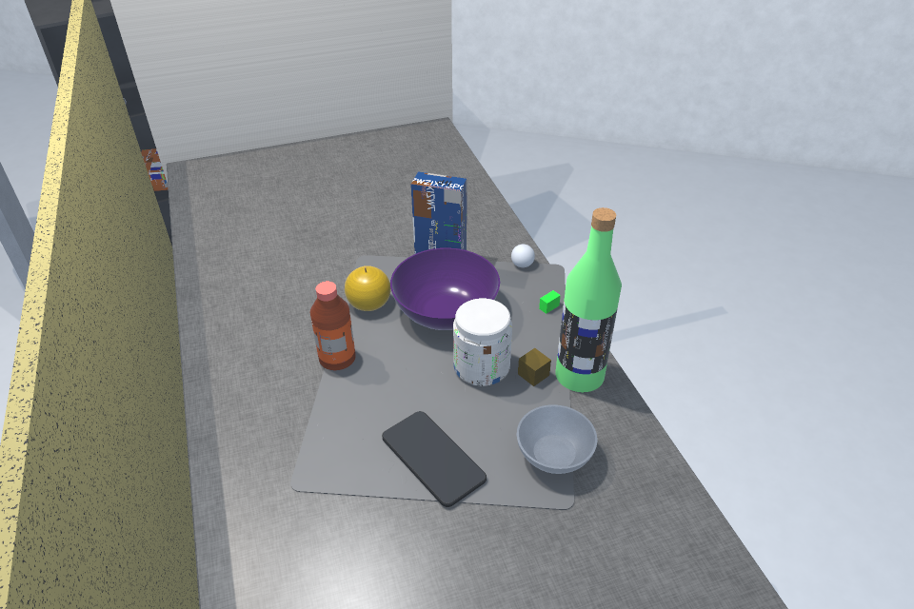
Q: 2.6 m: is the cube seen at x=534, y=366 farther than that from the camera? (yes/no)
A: no
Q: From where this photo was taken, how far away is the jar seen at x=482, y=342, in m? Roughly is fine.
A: The camera is 1.1 m from the jar seen at x=482, y=342.
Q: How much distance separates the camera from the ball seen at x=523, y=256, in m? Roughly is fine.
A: Approximately 1.3 m.
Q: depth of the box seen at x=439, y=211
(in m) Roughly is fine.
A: Somewhere near 1.2 m.
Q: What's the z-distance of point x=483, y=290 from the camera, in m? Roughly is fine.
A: Close to 1.3 m.
